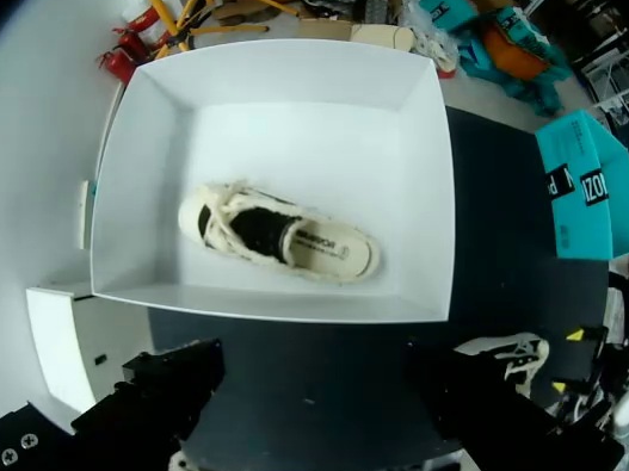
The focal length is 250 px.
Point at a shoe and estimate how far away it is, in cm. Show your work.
Pixel: (238, 219)
Edge pixels: (268, 265), (291, 203)
Size in the image = sqrt((291 - 268)^2 + (265 - 203)^2) = 66 px
Real size ≈ 7.2 cm
Depth = focal length * real size / size in the image = 250 * 7.2 / 66 = 27.3 cm
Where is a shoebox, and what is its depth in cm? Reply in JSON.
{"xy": [333, 126], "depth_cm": 33.9}
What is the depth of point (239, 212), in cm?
27.8
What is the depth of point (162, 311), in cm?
34.1
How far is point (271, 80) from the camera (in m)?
0.28
